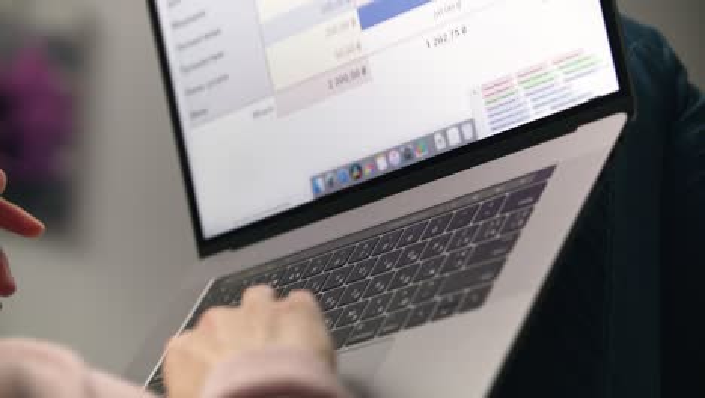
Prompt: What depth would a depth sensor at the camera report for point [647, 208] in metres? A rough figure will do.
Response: 0.92 m from the camera.

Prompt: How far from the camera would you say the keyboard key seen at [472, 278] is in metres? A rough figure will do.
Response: Looks like 0.74 m.

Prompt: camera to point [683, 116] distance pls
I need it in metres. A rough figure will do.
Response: Roughly 0.95 m from the viewpoint.

